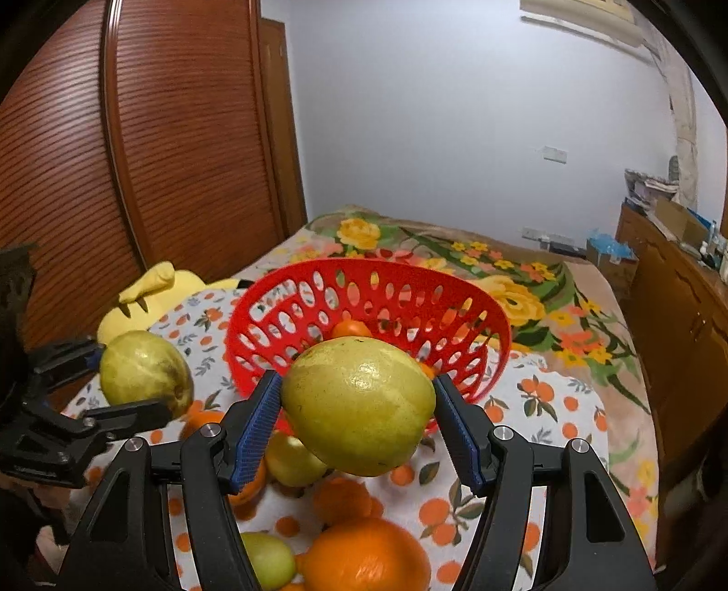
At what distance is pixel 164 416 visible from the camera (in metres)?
0.11

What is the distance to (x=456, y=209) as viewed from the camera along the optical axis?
1.94 m

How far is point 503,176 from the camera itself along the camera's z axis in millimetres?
1644

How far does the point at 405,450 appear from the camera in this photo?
0.303 feet

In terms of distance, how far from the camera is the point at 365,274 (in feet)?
1.11

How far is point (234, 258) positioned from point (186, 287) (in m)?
0.43

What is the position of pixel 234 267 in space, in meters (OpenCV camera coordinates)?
(-0.554, -0.123, 1.114)

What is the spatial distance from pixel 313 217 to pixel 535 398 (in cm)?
246.5

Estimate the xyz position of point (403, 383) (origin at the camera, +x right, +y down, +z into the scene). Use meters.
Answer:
(0.014, 0.032, 0.096)

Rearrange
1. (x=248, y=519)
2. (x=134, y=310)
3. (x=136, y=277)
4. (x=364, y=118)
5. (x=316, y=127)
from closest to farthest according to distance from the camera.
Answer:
(x=248, y=519) < (x=134, y=310) < (x=136, y=277) < (x=364, y=118) < (x=316, y=127)

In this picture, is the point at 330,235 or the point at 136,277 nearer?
the point at 136,277

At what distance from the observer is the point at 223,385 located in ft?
0.98

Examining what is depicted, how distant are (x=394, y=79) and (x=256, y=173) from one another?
1.26m

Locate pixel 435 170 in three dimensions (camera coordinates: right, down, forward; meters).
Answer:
(0.516, -0.895, 1.830)

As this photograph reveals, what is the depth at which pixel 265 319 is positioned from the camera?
0.28 m

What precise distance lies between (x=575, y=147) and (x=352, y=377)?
82.55 inches

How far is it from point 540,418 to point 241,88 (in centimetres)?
138.0

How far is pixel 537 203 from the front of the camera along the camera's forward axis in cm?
162.6

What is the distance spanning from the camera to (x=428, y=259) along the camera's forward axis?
110.7cm

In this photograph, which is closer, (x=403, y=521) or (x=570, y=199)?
(x=403, y=521)

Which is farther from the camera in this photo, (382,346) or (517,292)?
(517,292)

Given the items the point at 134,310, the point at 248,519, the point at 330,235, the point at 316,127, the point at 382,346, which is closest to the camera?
the point at 382,346

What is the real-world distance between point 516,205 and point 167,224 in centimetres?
202.2
